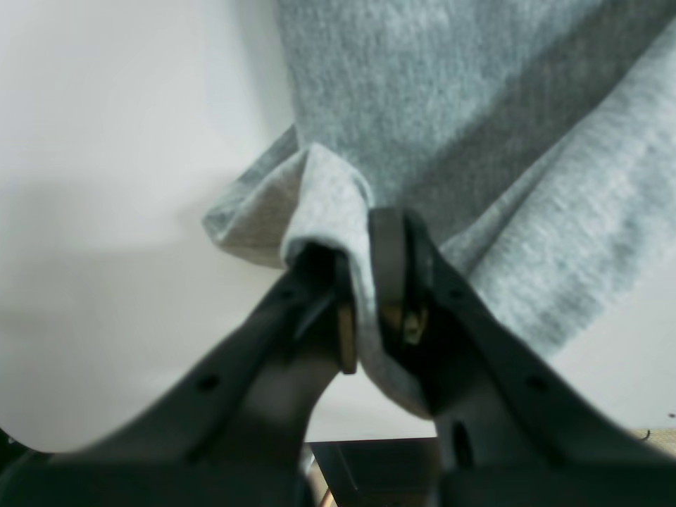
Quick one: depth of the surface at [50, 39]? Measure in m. The surface at [50, 39] sits about 0.174m away.
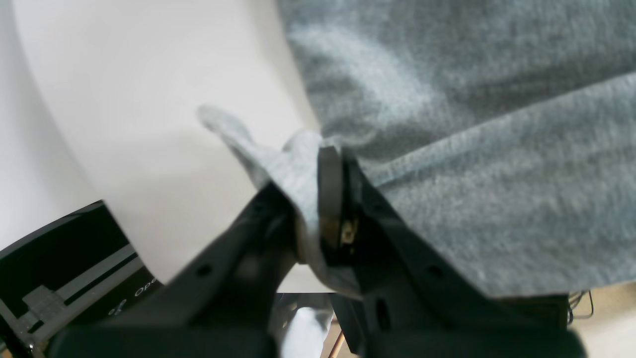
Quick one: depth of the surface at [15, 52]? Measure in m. The surface at [15, 52] sits about 0.294m away.
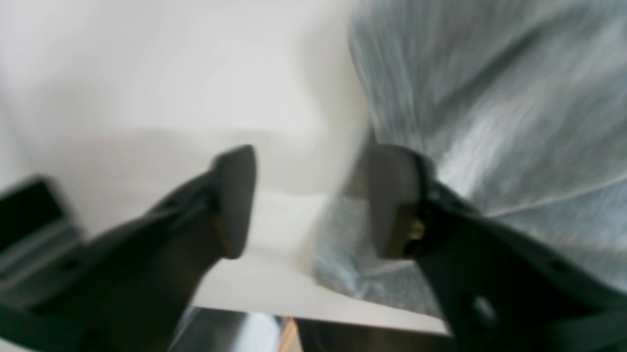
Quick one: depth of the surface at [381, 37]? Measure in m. The surface at [381, 37] sits about 0.136m away.
